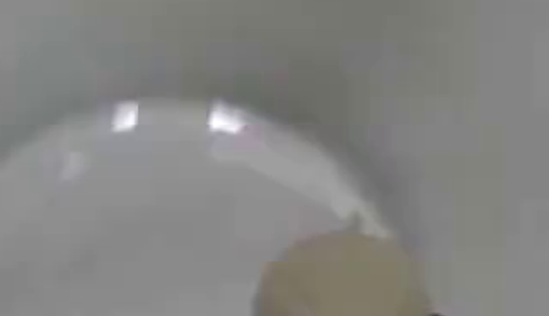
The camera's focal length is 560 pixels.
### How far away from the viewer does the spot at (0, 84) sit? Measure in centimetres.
36.3

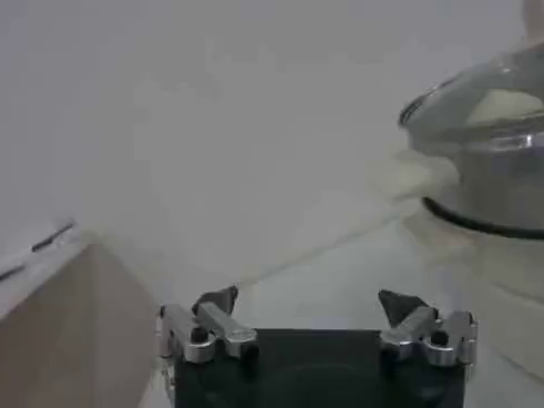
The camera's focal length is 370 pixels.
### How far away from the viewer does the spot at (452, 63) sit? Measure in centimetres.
56.6

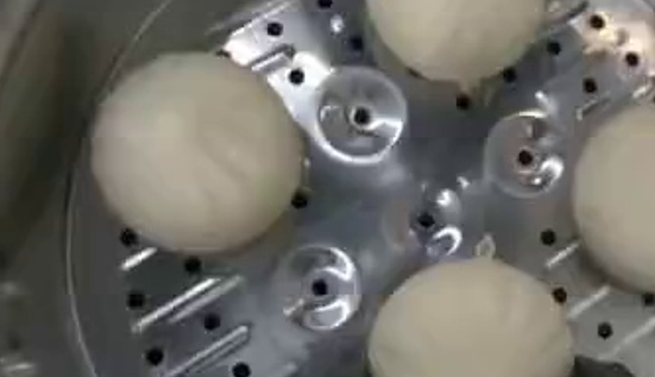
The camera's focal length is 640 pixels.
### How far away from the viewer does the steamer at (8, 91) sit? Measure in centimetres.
22.2

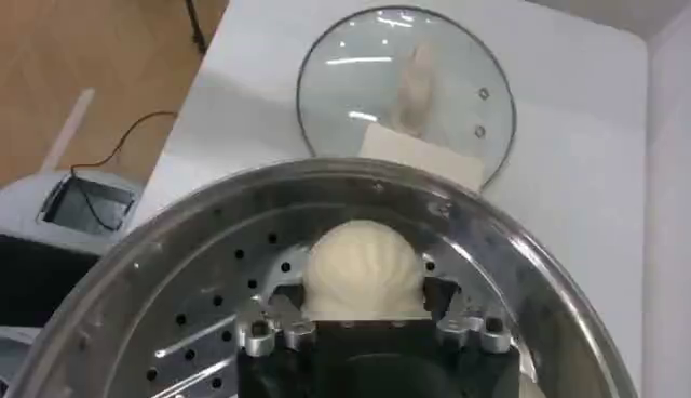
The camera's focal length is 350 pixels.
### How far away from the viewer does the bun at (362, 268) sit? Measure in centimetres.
18.0

